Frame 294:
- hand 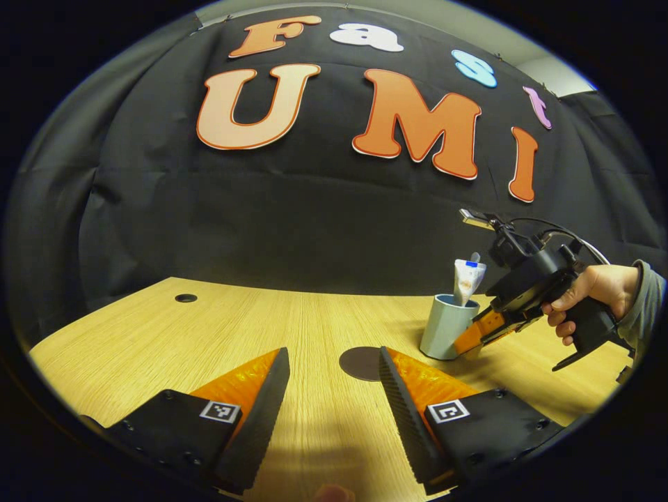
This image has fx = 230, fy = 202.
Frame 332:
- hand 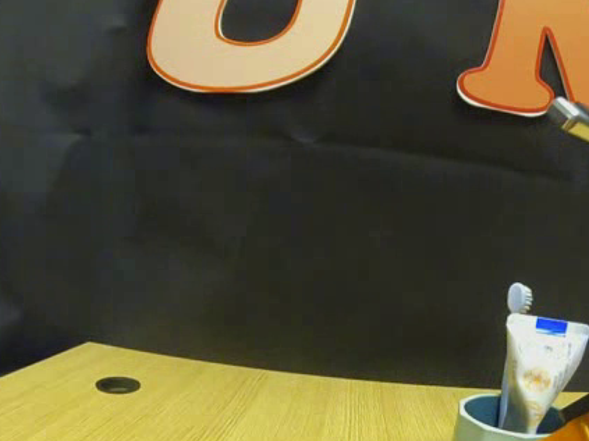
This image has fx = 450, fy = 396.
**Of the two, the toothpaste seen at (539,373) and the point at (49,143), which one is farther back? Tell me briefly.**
The point at (49,143), it's more distant.

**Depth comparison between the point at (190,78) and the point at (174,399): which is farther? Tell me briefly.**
My answer is the point at (190,78).

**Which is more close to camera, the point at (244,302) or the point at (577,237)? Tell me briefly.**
The point at (577,237), it seems.

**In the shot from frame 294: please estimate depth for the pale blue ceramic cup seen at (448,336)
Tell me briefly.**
Approximately 30.1 centimetres.

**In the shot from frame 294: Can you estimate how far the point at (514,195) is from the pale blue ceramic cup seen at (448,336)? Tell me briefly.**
Estimated: 62.8 centimetres.

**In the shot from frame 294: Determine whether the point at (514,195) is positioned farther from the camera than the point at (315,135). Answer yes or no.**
yes

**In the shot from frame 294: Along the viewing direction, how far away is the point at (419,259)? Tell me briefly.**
That's 58.0 centimetres.

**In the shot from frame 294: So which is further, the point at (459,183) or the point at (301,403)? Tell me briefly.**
My answer is the point at (459,183).

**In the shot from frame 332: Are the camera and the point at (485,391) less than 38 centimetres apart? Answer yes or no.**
no

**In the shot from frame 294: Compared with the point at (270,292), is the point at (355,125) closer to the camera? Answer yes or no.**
yes

